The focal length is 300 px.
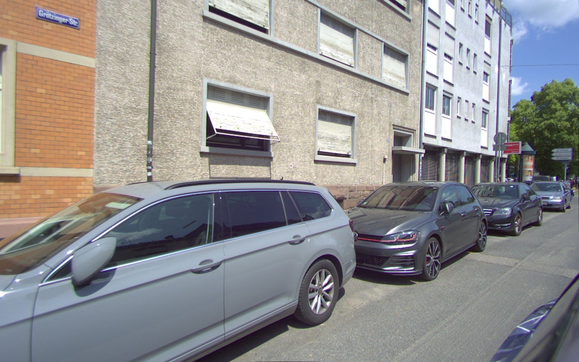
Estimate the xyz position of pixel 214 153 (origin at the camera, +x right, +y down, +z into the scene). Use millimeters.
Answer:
(-1689, -544, 7081)

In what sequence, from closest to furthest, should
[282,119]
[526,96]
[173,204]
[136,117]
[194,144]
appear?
[173,204] → [136,117] → [194,144] → [282,119] → [526,96]

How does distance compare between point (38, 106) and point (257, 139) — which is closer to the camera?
point (38, 106)

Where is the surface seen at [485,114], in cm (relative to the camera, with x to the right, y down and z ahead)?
(1239, -374, 1850)

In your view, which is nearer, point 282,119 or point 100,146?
point 100,146

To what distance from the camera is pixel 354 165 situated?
10.4 meters

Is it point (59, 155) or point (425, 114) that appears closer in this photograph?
point (59, 155)

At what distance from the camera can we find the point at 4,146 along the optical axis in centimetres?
481

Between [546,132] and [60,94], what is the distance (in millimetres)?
51298

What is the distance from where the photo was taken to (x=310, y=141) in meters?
9.07

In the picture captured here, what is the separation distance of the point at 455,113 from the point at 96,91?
52.2ft

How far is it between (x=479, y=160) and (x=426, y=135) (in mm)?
7142

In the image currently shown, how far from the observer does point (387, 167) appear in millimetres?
11682

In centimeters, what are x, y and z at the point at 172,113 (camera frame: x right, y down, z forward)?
(-244, -133, 644)

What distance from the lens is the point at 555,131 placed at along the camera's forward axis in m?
38.2

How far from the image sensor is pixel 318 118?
9447 mm

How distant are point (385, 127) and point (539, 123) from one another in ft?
138

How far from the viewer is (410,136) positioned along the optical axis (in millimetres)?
13048

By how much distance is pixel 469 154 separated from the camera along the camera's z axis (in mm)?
18038

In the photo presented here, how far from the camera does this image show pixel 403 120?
40.6 ft

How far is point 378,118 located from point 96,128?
9.12 m

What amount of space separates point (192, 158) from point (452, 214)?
531 cm

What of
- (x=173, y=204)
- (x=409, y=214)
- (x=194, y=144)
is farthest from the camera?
(x=194, y=144)
